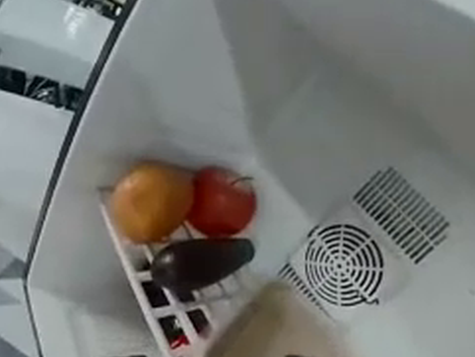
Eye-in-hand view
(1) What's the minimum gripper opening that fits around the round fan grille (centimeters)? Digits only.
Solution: 8
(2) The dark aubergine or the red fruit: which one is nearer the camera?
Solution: dark aubergine
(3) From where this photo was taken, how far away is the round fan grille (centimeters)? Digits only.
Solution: 27
